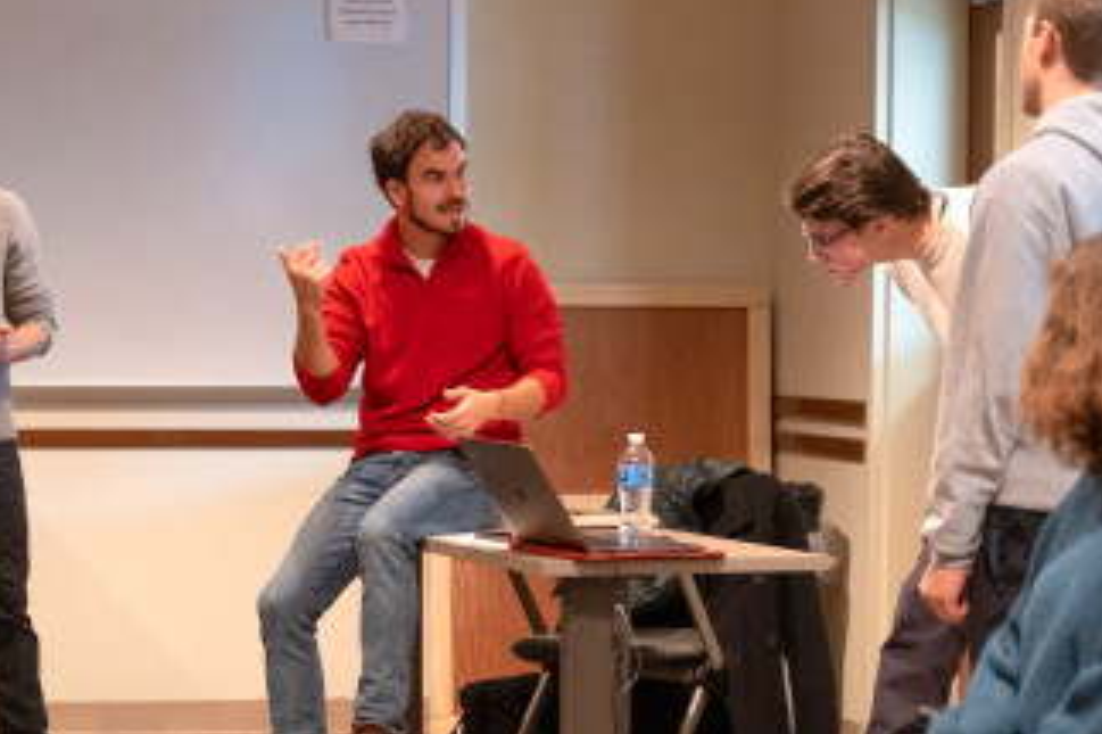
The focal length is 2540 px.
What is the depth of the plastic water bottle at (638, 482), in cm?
519.9
